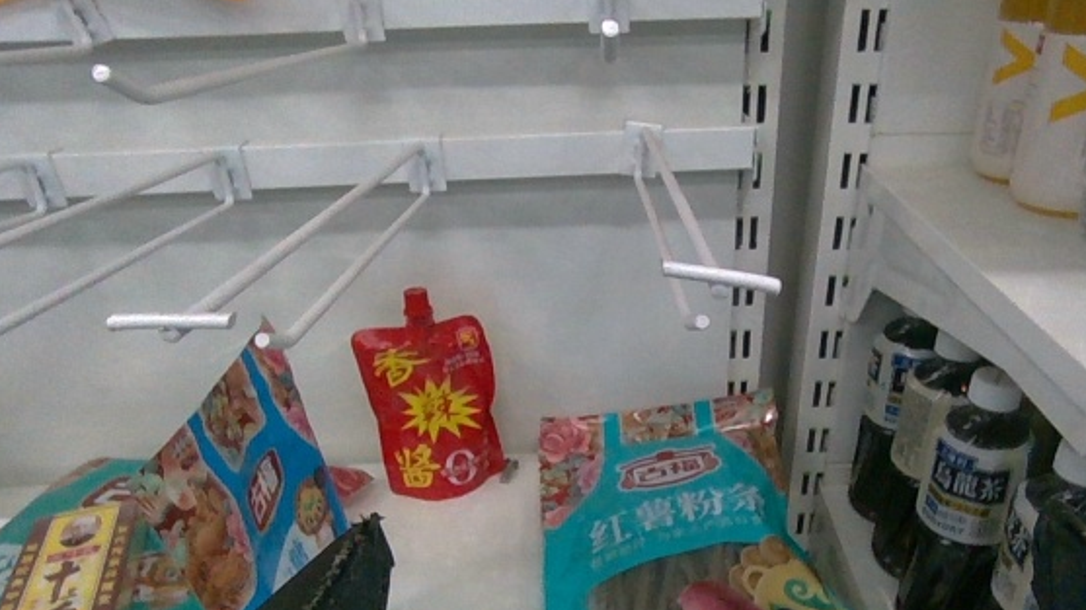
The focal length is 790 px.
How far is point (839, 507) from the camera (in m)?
0.71
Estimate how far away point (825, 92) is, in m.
0.58
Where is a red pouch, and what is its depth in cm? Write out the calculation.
Location: (429, 379)
Opposite edges: (373, 409), (493, 376)
Size in pixels = √((493 − 373)² + (409 − 376)²) = 124 px
True size ≈ 9.4 cm
Distance = focal length × true size ÷ size in pixels = 790 × 9.4 ÷ 124 = 59.9 cm
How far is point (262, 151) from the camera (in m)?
0.52
